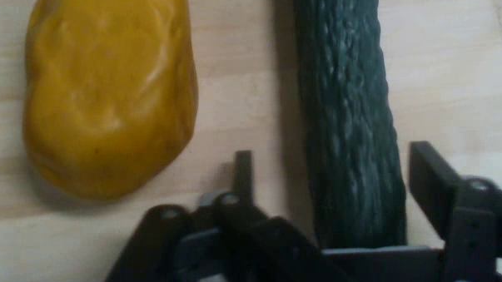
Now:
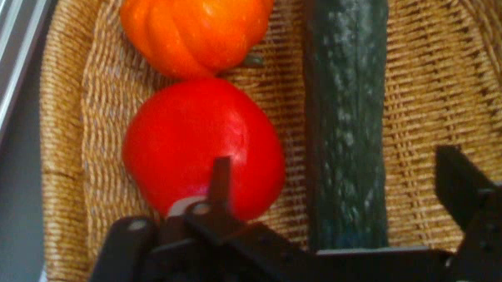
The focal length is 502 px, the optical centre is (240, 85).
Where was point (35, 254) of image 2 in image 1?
out of view
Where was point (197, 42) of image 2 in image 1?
out of view
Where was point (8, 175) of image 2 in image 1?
out of view
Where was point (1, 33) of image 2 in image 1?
out of view
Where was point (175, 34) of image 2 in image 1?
out of view
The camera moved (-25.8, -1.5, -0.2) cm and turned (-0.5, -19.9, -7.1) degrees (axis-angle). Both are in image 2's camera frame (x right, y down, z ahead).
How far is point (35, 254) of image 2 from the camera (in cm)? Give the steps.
Match in image 1: out of view, so can't triangulate
Depth ≈ 32.2 cm
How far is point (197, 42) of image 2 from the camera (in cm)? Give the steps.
Match in image 1: out of view, so can't triangulate
Depth ≈ 24.3 cm
